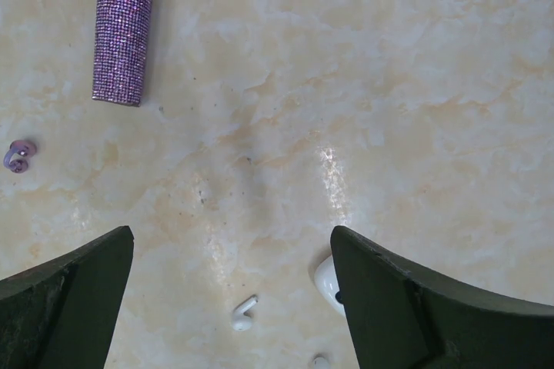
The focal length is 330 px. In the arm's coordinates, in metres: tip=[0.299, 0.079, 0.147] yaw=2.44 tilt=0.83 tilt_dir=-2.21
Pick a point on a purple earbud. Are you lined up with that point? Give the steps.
Purple earbud: pixel (21, 147)
Where the gripper would land if lowered straight down: (245, 203)
Offset right in the picture ≈ -0.185 m
Offset up in the picture ≈ 0.047 m
Picture right, in the arm's axes = (cos(yaw), sin(yaw)) = (cos(2.44), sin(2.44)) = (-0.764, 0.645)
Picture up, in the arm's axes = (-sin(yaw), cos(yaw)) = (-0.645, -0.764)
Move = offset right × picture right + offset up × picture up = -0.185 × (-0.764, 0.645) + 0.047 × (-0.645, -0.764) = (0.111, -0.155) m
New position = tip + move = (0.299, 0.079) + (0.111, -0.155) = (0.410, -0.076) m
Length of the move = √(0.111² + (-0.155)²) = 0.191 m
Lined up (within 0.02 m)? 0.191 ≥ 0.02, so no
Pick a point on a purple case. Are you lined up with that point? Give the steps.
Purple case: pixel (114, 38)
Where the gripper would land if lowered straight down: (245, 203)
Offset right in the picture ≈ -0.094 m
Offset up in the picture ≈ 0.126 m
Picture right, in the arm's axes = (cos(yaw), sin(yaw)) = (cos(2.44), sin(2.44)) = (-0.764, 0.645)
Picture up, in the arm's axes = (-sin(yaw), cos(yaw)) = (-0.645, -0.764)
Move = offset right × picture right + offset up × picture up = -0.094 × (-0.764, 0.645) + 0.126 × (-0.645, -0.764) = (-0.009, -0.157) m
New position = tip + move = (0.299, 0.079) + (-0.009, -0.157) = (0.290, -0.078) m
Length of the move = √((-0.009)² + (-0.157)²) = 0.157 m
Lined up (within 0.02 m)? 0.157 ≥ 0.02, so no
